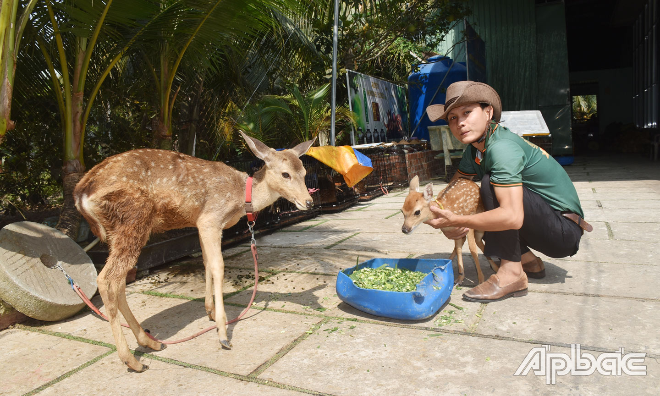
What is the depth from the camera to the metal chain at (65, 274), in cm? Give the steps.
Edge pixels: (53, 265), (79, 289)
Real size across the view ~ 27.6 cm
Size in the image = sqrt((79 - 53)**2 + (289 - 265)**2) = 35 px
Focal length ~ 460 px
Distance from the camera = focal length * real size / size in the image = 460 * 27.6 / 35 = 362.7 cm
